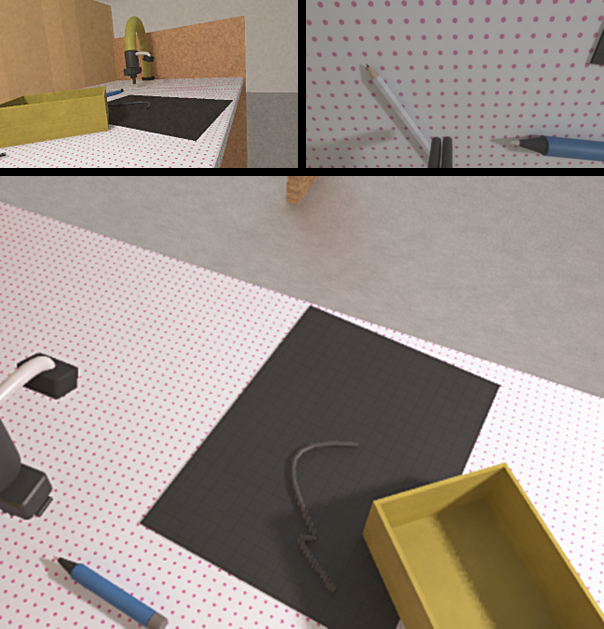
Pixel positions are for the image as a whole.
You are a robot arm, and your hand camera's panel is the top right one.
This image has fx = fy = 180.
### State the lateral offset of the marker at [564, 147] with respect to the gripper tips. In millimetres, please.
right by 101

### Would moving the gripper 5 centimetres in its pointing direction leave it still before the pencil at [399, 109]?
No

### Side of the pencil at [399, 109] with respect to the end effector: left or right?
left

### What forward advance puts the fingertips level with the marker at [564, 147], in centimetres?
1.3

